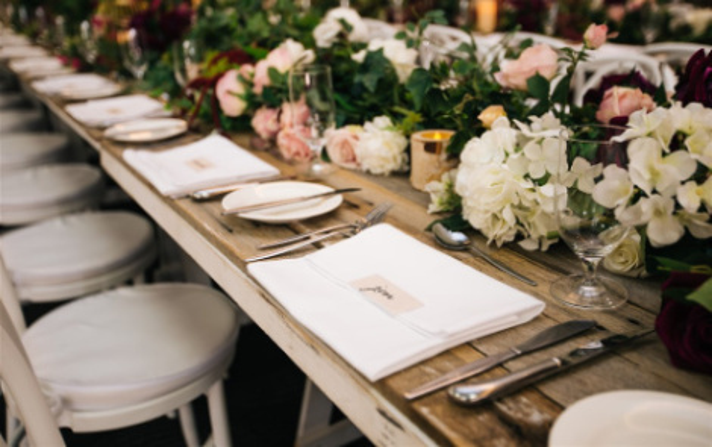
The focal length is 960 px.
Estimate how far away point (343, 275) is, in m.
0.96
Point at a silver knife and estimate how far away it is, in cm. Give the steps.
Pixel: (538, 370)
Edges: (452, 399), (652, 331)
Apparent size = √((652 − 452)² + (399 − 331)²) = 211 px
Physical size ≈ 17.3 cm
Depth = focal length × physical size / apparent size = 960 × 17.3 / 211 = 78.7 cm
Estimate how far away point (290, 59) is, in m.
1.48
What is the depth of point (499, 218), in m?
1.02
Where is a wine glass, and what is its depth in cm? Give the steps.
Pixel: (588, 218)
Edges: (588, 126), (590, 308)
Apparent size = √((590 − 588)² + (308 − 126)²) = 182 px
Physical size ≈ 16.8 cm
Depth = focal length × physical size / apparent size = 960 × 16.8 / 182 = 88.6 cm
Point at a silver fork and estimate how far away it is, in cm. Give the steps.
Pixel: (346, 232)
Edges: (246, 261), (391, 205)
Apparent size = √((391 − 246)² + (261 − 205)²) = 155 px
Physical size ≈ 18.4 cm
Depth = focal length × physical size / apparent size = 960 × 18.4 / 155 = 114.0 cm
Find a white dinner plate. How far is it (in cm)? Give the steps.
Pixel: (279, 194)
Edges: (223, 202), (343, 200)
Apparent size = √((343 − 223)² + (202 − 200)²) = 120 px
Physical size ≈ 14.6 cm
Depth = focal length × physical size / apparent size = 960 × 14.6 / 120 = 116.8 cm
